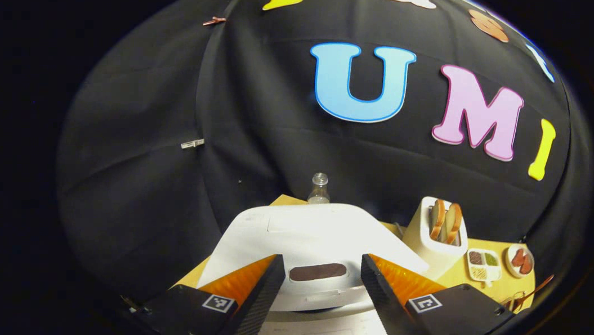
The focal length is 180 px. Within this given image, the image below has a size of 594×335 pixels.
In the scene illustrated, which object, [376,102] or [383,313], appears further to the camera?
[376,102]

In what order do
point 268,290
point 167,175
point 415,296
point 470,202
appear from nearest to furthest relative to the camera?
point 415,296 → point 268,290 → point 470,202 → point 167,175

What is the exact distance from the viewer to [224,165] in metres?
0.80

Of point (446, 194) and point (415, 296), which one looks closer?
point (415, 296)

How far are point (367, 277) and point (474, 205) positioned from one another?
0.59 meters

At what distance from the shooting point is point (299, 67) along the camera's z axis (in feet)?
1.70

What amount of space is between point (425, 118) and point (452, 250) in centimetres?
42.3

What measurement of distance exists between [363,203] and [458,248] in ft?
1.33

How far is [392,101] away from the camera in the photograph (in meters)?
0.45

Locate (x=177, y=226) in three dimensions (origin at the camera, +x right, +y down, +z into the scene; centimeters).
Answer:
(-58.6, 29.8, 67.8)

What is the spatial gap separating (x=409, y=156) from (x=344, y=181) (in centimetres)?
24.2

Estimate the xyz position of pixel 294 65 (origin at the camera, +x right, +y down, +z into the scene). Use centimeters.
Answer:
(-2.2, -39.4, 52.1)

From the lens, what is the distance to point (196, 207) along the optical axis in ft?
2.55

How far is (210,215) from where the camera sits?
2.815 ft

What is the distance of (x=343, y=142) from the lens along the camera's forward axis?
1.822 ft

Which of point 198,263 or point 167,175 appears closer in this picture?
point 167,175

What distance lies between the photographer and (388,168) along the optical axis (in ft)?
1.73

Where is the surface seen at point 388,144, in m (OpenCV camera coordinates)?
(0.279, -0.087, 0.504)

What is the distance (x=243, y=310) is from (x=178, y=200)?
81.5 centimetres

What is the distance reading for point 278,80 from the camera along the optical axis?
56.1 cm

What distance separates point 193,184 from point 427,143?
0.95 m

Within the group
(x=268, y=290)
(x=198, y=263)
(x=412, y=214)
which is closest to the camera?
(x=268, y=290)

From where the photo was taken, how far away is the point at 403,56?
0.38 meters
